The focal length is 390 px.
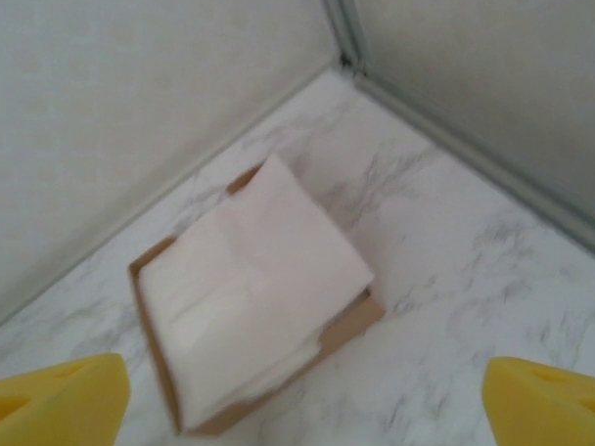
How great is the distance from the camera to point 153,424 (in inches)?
15.67

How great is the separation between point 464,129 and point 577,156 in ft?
0.403

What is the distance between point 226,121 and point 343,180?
22.1cm

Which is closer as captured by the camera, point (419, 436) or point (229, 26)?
point (419, 436)

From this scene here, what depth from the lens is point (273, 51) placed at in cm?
54.4

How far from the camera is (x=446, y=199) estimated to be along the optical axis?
0.397 m

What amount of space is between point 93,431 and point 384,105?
488 millimetres

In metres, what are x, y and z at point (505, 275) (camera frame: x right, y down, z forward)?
(0.185, 0.047, 0.339)

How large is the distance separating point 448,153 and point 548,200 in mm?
110

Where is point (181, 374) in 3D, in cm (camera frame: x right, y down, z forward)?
(-10.8, 14.1, 35.9)

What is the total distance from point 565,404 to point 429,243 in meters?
0.326

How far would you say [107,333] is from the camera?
1.593ft

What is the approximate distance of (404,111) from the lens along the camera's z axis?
48.3 cm

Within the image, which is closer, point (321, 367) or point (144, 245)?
point (321, 367)

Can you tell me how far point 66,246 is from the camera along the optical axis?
573mm

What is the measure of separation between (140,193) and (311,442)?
42.1 centimetres

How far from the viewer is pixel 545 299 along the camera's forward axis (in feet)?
1.039

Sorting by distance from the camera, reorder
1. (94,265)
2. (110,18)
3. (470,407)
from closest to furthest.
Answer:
1. (470,407)
2. (110,18)
3. (94,265)

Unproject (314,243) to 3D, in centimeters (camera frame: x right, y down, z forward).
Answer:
(1.6, 1.9, 36.1)

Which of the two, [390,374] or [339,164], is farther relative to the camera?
[339,164]

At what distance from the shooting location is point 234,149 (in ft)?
1.860

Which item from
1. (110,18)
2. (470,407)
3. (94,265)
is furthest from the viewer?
(94,265)

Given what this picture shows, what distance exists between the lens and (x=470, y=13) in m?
0.343
